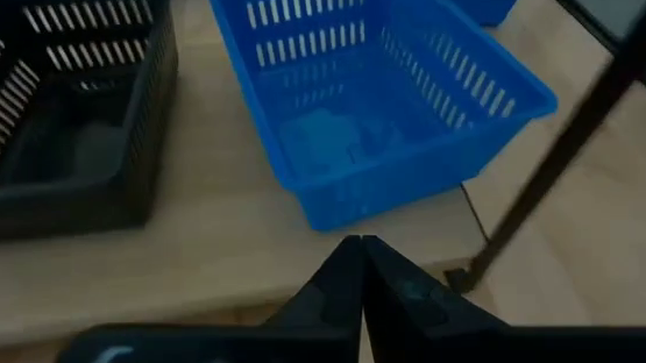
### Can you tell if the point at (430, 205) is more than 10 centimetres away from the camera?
Yes

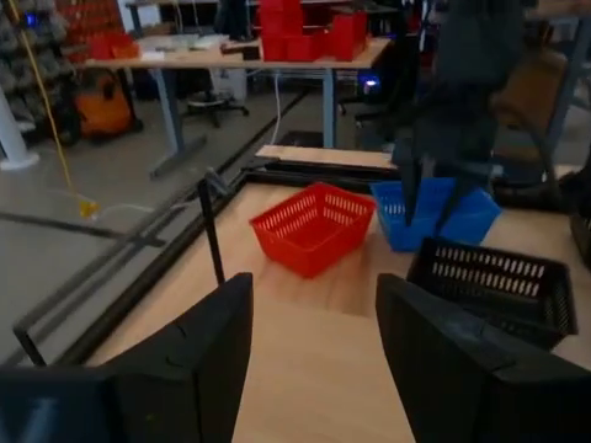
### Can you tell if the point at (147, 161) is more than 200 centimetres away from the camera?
Yes

